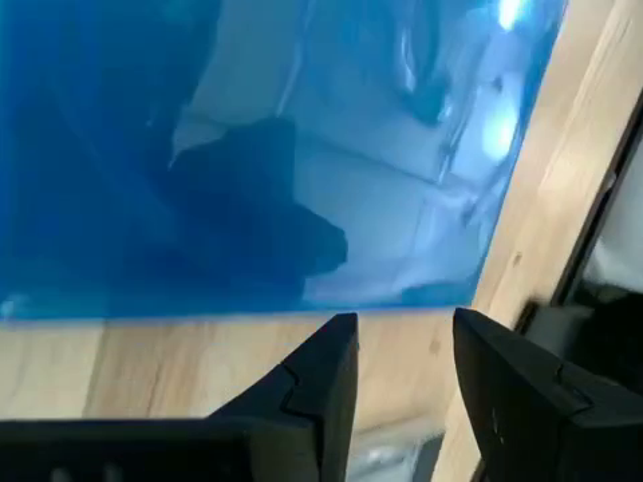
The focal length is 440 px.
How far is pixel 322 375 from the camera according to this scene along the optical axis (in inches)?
2.78

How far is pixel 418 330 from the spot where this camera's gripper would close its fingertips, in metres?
0.05

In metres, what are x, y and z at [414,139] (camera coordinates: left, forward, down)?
(-0.027, 0.125, -0.030)

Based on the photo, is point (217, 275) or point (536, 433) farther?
point (217, 275)

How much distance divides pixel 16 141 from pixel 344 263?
0.265 ft

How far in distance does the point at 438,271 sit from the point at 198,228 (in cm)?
8.3

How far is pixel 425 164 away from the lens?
13.0cm

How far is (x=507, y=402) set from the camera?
0.238 ft

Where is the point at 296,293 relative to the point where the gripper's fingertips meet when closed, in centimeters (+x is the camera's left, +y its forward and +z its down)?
(2.7, 1.7, -0.5)

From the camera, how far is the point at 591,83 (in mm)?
152

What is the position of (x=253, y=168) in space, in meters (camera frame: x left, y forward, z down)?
(0.016, 0.107, -0.018)

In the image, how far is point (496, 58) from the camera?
128mm

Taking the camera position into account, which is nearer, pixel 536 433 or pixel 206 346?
pixel 536 433

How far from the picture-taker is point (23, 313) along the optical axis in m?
0.10

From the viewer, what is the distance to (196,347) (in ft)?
0.39

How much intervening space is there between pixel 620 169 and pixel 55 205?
210mm

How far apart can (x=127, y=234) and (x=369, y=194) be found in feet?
0.21

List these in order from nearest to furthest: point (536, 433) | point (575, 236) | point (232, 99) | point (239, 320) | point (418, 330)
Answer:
point (536, 433) → point (232, 99) → point (239, 320) → point (418, 330) → point (575, 236)

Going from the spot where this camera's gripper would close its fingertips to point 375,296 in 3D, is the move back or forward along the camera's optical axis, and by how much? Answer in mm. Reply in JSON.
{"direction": "forward", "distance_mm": 32}

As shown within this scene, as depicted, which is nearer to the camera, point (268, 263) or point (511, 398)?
point (511, 398)

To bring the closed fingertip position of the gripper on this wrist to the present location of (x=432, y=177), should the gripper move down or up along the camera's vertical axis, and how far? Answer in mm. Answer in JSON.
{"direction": "up", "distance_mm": 40}

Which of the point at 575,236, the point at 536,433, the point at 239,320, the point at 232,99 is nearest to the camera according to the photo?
the point at 536,433

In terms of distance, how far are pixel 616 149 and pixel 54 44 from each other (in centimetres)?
19.8

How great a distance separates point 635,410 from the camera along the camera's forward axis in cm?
5.4

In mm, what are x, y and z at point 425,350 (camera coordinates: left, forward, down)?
(-40, 162, 42)

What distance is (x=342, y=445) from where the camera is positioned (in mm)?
80

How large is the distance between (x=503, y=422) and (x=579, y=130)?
0.13m
